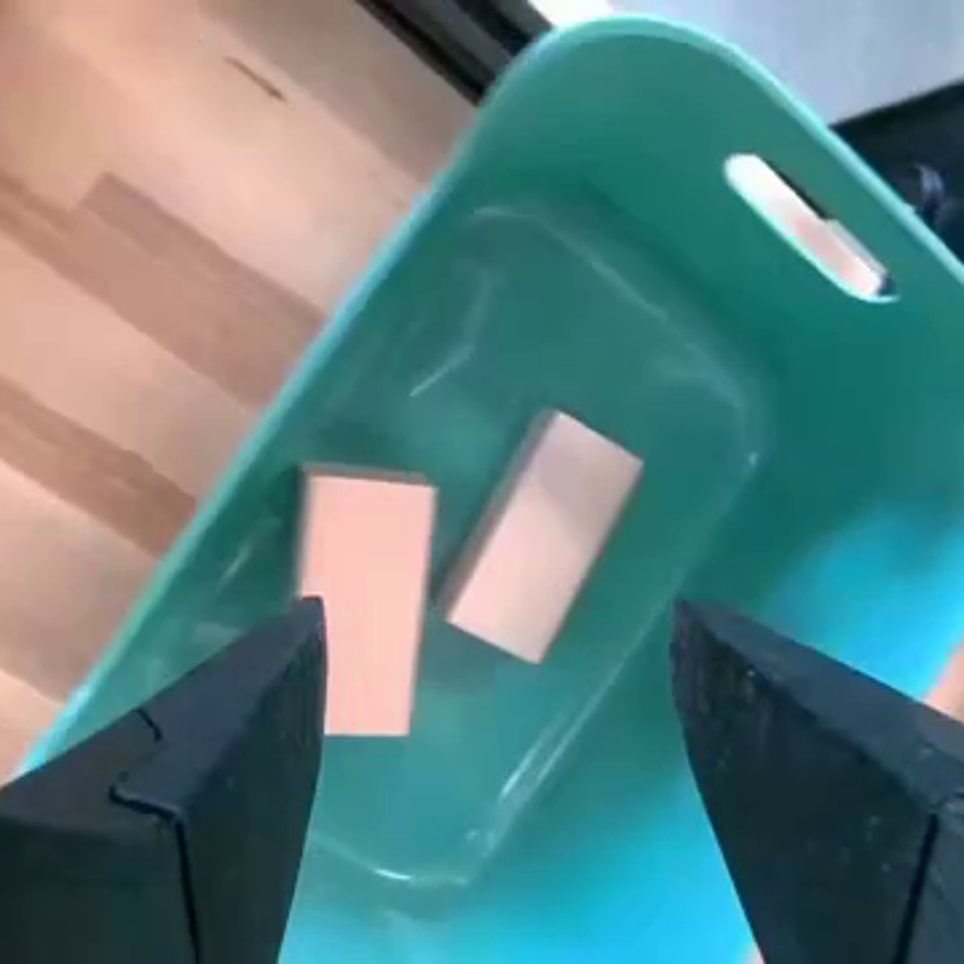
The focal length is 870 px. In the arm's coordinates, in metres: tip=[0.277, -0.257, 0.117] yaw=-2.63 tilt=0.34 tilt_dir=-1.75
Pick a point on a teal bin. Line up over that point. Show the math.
Teal bin: at (893, 483)
Going straight down, the gripper lands at: (382, 525)
Error right in the picture ≈ 0.124 m
Error up in the picture ≈ 0.008 m
Picture right, in the arm's axes = (cos(yaw), sin(yaw)) = (cos(-2.63), sin(-2.63)) = (-0.872, -0.490)
Picture up, in the arm's axes = (-sin(yaw), cos(yaw)) = (0.490, -0.872)
Move = error right * picture right + error up * picture up = 0.124 * (-0.872, -0.490) + 0.008 * (0.490, -0.872) = (-0.104, -0.068) m
Target = tip + move = (0.277, -0.257) + (-0.104, -0.068) = (0.173, -0.325) m
Distance to move = sqrt((-0.104)^2 + (-0.068)^2) = 0.124 m
Already lined up (within 0.02 m)? 0.124 >= 0.02, so no
